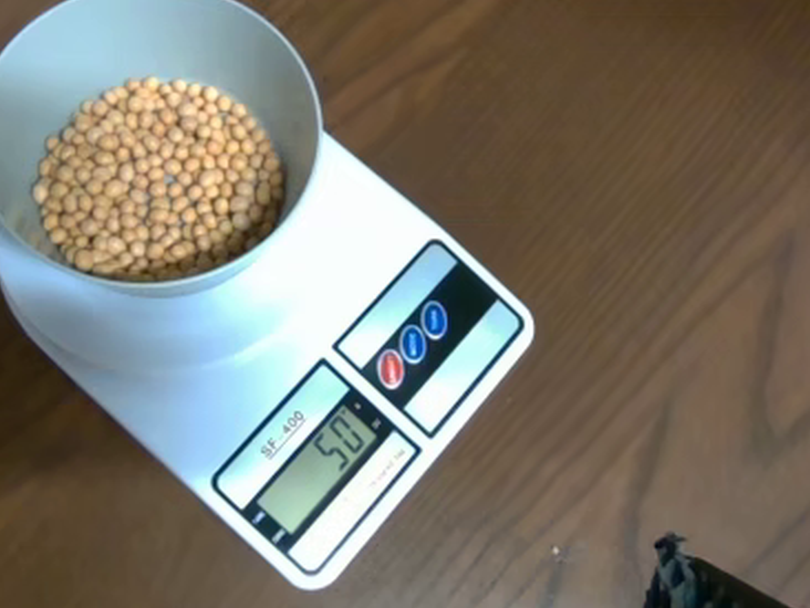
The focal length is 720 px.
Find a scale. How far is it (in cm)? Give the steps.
Location: (297, 374)
Edge pixels: (129, 430), (369, 170)
Size in pixels = √((369 - 129)² + (430 - 170)²) = 354 px
Actual size ≈ 15.1 cm
Depth = focal length × actual size / size in pixels = 720 × 15.1 / 354 = 30.7 cm
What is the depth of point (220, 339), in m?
0.282
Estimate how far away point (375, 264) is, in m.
0.306
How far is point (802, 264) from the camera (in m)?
0.346
